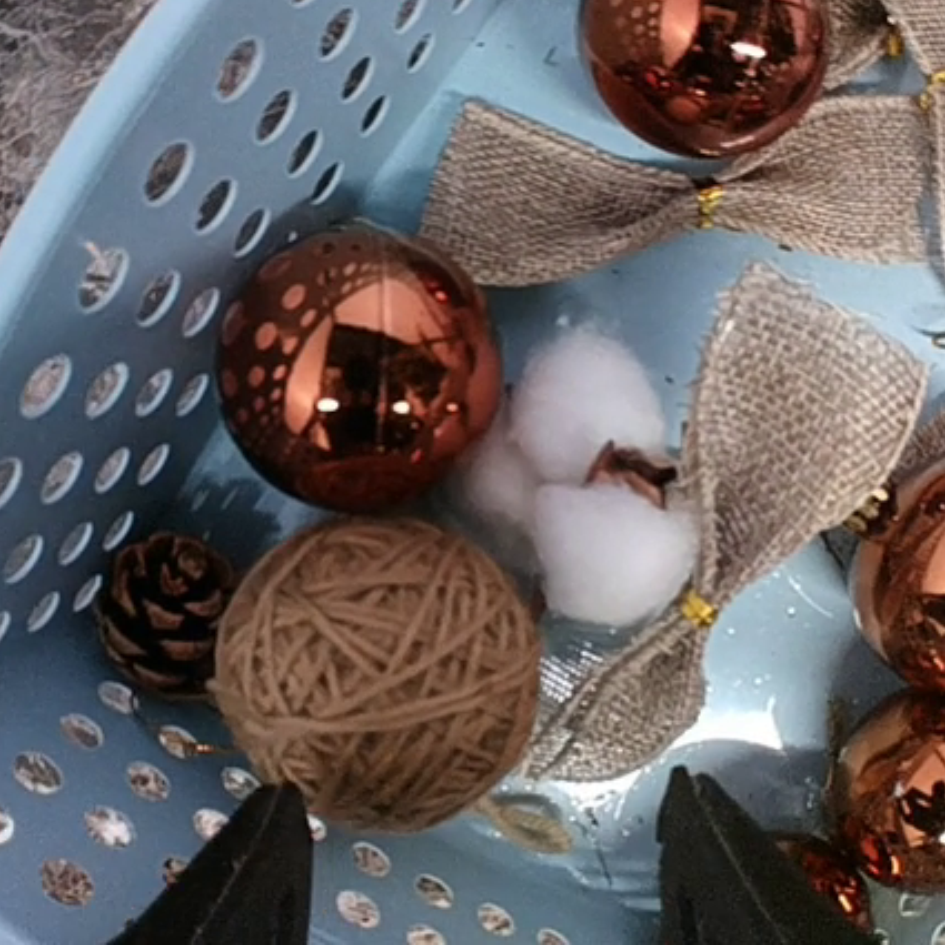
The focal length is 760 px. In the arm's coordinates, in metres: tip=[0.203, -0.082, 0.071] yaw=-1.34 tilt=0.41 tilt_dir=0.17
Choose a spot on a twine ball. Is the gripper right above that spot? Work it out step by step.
Twine ball: pixel (379, 665)
Going straight down, the gripper lands at: (483, 772)
Offset right in the picture ≈ -0.014 m
Offset up in the picture ≈ 0.019 m
Picture right, in the arm's axes = (cos(yaw), sin(yaw)) = (cos(-1.34), sin(-1.34)) = (0.229, -0.973)
Picture up, in the arm's axes = (-sin(yaw), cos(yaw)) = (0.973, 0.229)
Move = offset right × picture right + offset up × picture up = -0.014 × (0.229, -0.973) + 0.019 × (0.973, 0.229) = (0.015, 0.018) m
Goal = tip + move = (0.203, -0.082) + (0.015, 0.018) = (0.218, -0.064) m
Length of the move = √(0.015² + 0.018²) = 0.023 m
Lined up (within 0.02 m)? 0.023 ≥ 0.02, so no
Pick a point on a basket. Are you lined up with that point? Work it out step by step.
Basket: pixel (90, 390)
Going straight down, the gripper lands at: (483, 772)
Offset right in the picture ≈ -0.056 m
Offset up in the picture ≈ 0.058 m
Picture right, in the arm's axes = (cos(yaw), sin(yaw)) = (cos(-1.34), sin(-1.34)) = (0.229, -0.973)
Picture up, in the arm's axes = (-sin(yaw), cos(yaw)) = (0.973, 0.229)
Move = offset right × picture right + offset up × picture up = -0.056 × (0.229, -0.973) + 0.058 × (0.973, 0.229) = (0.044, 0.068) m
Goal = tip + move = (0.203, -0.082) + (0.044, 0.068) = (0.247, -0.014) m
Length of the move = √(0.044² + 0.068²) = 0.081 m
Lined up (within 0.02 m)? 0.081 ≥ 0.02, so no
